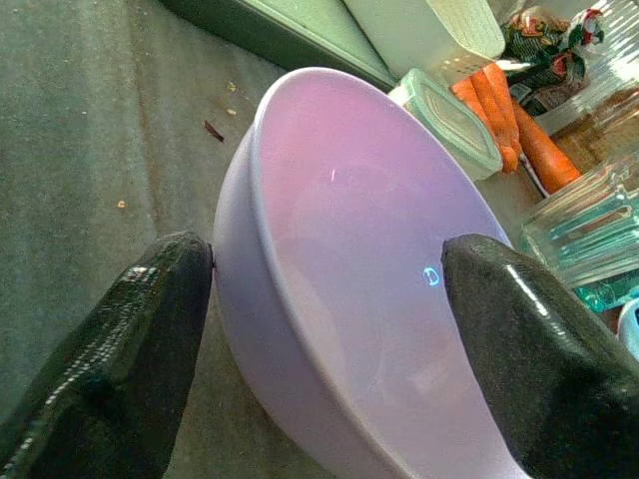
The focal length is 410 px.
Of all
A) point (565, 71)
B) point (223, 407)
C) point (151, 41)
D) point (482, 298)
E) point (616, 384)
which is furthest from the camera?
point (565, 71)

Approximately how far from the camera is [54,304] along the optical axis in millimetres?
101

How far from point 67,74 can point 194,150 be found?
47 mm

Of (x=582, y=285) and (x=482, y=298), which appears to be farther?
(x=582, y=285)

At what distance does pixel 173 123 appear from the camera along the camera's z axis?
15.3 centimetres

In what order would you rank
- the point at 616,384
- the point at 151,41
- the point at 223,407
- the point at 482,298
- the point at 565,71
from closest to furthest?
1. the point at 616,384
2. the point at 482,298
3. the point at 223,407
4. the point at 151,41
5. the point at 565,71

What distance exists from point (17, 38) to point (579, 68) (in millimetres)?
569

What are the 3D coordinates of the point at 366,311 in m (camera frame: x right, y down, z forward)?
(0.018, 0.030, 0.153)

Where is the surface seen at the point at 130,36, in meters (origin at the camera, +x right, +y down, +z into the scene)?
(-0.077, -0.080, 0.162)

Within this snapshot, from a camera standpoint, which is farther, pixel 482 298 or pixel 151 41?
pixel 151 41

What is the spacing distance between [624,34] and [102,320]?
615 millimetres

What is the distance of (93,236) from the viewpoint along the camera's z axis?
11.5 cm

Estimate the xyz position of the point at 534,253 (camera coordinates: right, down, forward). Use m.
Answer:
(0.169, 0.016, 0.317)

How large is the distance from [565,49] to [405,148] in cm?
44.9

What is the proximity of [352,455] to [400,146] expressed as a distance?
0.132 meters

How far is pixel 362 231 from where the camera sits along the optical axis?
0.167m

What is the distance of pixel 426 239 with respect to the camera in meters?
0.180

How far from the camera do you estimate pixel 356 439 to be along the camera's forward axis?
0.233ft

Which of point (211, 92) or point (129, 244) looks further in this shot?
point (211, 92)

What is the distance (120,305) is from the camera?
2.61 inches

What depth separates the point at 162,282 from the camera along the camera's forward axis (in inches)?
2.81

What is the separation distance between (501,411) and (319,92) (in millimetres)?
109

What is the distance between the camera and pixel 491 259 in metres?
0.078
